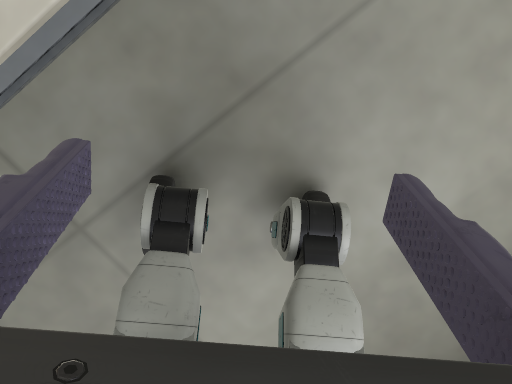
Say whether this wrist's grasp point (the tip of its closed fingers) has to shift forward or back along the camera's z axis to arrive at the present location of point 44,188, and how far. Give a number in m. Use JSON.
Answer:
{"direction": "back", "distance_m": 0.058}

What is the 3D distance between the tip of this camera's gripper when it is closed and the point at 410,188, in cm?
6.9

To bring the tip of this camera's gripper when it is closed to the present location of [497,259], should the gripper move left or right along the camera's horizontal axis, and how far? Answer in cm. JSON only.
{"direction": "right", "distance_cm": 7.7}

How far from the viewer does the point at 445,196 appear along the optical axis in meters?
1.334

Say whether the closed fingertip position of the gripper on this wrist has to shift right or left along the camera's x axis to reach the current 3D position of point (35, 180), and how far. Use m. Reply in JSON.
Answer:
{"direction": "left", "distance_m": 0.065}

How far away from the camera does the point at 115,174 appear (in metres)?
1.274

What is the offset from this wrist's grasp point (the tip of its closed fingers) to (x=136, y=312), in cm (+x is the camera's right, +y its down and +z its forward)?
(-17.1, 18.2, 49.9)

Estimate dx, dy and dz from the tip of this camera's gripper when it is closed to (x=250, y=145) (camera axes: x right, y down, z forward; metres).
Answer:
(-0.009, -0.118, 1.048)

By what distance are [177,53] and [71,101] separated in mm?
293

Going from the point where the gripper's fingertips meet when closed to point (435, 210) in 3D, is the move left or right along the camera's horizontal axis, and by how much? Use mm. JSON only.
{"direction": "right", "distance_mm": 70}

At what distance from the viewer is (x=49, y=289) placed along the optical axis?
1402 millimetres

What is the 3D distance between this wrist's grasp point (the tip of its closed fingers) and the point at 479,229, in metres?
0.095

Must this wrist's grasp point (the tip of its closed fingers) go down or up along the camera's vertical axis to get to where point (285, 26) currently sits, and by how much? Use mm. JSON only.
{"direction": "up", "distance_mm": 391}

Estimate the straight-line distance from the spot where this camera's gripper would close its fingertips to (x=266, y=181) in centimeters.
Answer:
109.0

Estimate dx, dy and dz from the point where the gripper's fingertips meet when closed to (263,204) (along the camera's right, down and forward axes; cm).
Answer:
(2.6, 3.8, 111.5)

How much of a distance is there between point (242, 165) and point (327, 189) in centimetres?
24.3

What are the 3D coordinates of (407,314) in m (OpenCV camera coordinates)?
(0.469, 0.379, 1.484)

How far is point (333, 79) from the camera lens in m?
1.199

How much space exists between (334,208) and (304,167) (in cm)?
42.8

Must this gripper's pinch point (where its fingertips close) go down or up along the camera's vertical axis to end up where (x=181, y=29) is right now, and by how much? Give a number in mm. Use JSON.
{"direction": "up", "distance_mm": 382}
